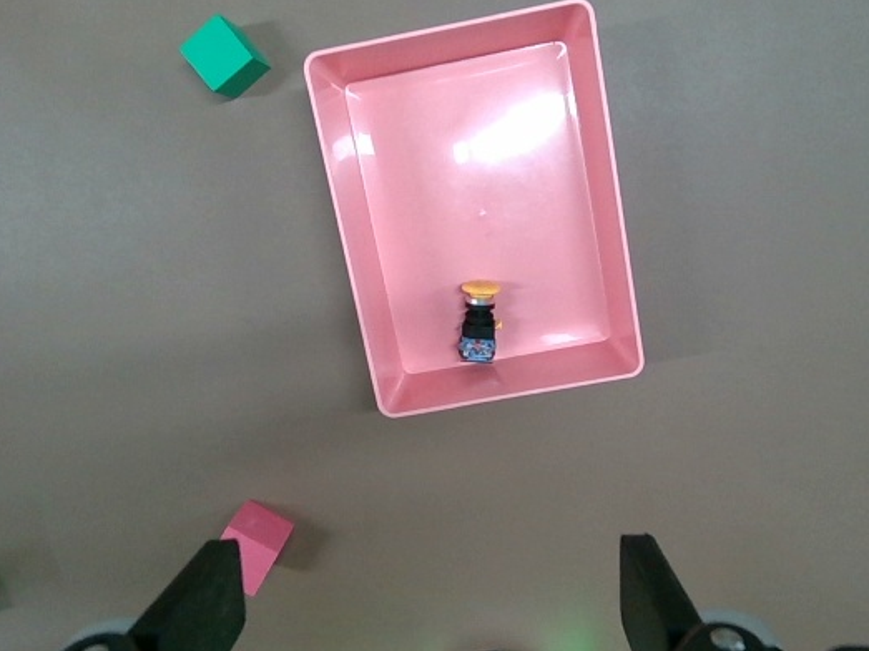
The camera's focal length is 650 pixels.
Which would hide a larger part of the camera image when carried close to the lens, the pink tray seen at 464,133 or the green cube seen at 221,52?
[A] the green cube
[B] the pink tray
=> B
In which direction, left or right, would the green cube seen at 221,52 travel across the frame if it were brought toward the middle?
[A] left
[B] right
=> B
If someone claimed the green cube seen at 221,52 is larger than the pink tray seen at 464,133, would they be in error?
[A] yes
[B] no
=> A
